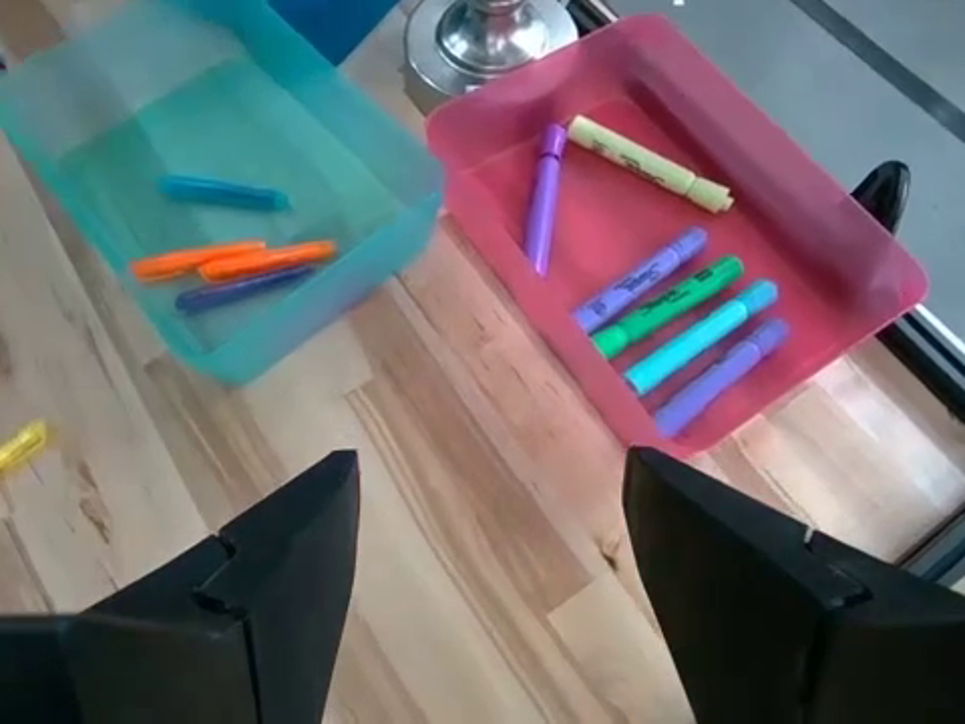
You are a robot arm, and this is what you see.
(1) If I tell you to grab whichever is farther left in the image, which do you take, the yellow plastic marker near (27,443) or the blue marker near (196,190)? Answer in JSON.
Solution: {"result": "the yellow plastic marker"}
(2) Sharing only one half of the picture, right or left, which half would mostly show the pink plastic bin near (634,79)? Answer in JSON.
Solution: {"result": "right"}
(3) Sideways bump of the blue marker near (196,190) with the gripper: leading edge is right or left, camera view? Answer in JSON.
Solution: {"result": "left"}
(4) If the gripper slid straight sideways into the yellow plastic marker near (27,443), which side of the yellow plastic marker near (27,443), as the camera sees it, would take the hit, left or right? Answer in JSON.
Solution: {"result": "right"}
